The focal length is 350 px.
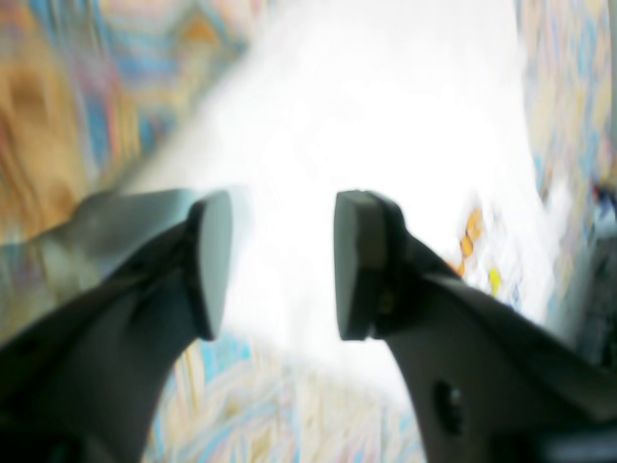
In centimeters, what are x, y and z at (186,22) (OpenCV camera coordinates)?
(-4.7, -8.0, 13.2)

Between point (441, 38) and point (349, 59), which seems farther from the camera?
point (441, 38)

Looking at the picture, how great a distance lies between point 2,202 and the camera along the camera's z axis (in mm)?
103

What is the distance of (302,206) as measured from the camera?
189 millimetres

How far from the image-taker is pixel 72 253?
0.118 meters

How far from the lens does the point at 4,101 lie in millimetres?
99

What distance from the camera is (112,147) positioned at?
0.122 metres

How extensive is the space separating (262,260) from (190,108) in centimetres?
7.9

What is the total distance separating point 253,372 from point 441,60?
244 millimetres

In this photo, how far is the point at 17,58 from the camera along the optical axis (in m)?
0.100

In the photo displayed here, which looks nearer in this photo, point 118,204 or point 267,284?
point 118,204

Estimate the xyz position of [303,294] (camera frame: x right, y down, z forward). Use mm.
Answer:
(-3, 37, 203)

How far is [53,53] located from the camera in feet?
0.346

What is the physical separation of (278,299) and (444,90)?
196 mm

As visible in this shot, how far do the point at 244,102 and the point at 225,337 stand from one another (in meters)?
0.112

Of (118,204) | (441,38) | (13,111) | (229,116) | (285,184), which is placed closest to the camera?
(13,111)

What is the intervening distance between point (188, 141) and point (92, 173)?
3.8 cm

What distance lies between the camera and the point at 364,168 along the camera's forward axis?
8.54 inches

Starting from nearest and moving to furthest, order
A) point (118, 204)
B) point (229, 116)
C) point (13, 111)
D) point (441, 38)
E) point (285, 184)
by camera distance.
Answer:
point (13, 111) → point (118, 204) → point (229, 116) → point (285, 184) → point (441, 38)

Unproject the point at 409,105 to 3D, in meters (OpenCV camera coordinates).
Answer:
(0.067, -0.084, 0.237)

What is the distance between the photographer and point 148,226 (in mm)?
135

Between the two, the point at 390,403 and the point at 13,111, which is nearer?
the point at 13,111

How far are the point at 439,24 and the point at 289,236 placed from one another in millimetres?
188
